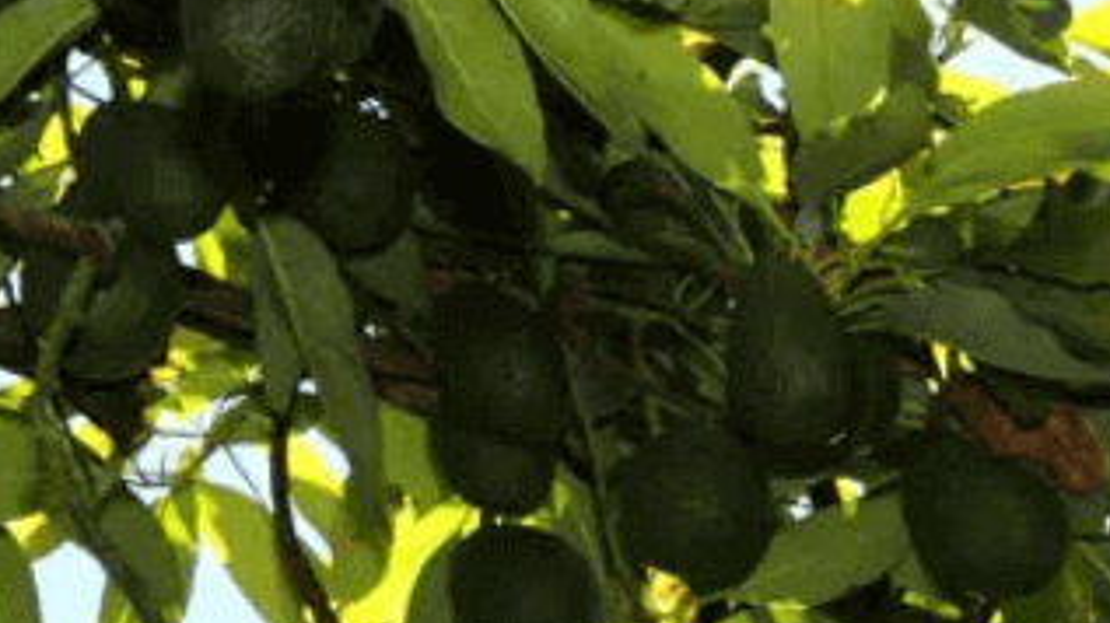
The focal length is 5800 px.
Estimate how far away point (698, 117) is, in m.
2.337
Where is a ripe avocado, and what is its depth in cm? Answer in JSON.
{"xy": [789, 369], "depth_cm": 240.4}
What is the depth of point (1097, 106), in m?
2.415
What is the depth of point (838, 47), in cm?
246.3
